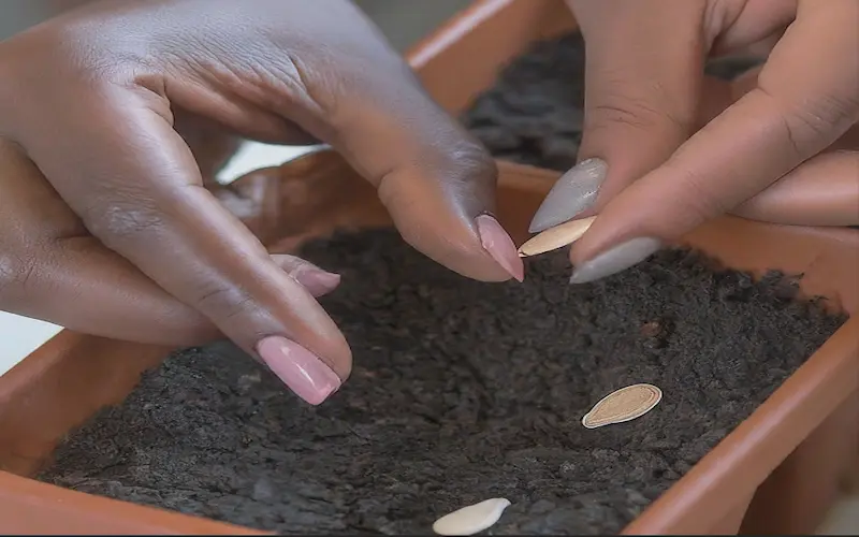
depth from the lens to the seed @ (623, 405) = 29.9cm.
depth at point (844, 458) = 30.3cm.
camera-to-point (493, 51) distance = 43.7cm.
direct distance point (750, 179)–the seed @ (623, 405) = 4.9cm.
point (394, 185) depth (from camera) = 32.0cm.
